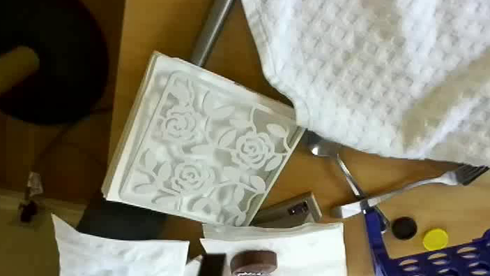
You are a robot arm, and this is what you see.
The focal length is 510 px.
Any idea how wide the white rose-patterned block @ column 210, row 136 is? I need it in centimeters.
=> 17.3 cm, roughly.
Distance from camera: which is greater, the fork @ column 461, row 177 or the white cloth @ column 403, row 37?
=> Looks like the fork.
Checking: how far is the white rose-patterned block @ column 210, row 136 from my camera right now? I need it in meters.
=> 0.537 m from the camera.
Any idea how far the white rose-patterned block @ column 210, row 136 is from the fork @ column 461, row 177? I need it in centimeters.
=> 30.9 cm
